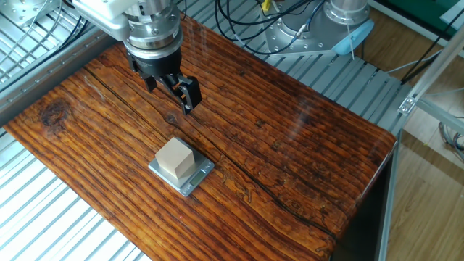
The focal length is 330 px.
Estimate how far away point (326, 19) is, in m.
0.856
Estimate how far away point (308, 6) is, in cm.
90.4
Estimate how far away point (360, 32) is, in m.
0.842
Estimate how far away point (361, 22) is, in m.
0.827
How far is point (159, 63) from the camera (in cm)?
50.7
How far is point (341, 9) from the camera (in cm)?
80.5
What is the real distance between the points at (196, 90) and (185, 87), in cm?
2.9
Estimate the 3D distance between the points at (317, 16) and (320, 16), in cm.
0.8
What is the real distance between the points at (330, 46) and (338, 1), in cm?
13.9
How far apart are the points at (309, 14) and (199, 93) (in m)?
0.496
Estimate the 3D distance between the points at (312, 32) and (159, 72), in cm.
56.0
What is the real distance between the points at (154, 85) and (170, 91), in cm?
9.8
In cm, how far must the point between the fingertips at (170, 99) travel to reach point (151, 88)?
4.4
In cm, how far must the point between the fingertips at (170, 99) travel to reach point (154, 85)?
4.5
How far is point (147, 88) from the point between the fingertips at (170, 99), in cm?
4.9
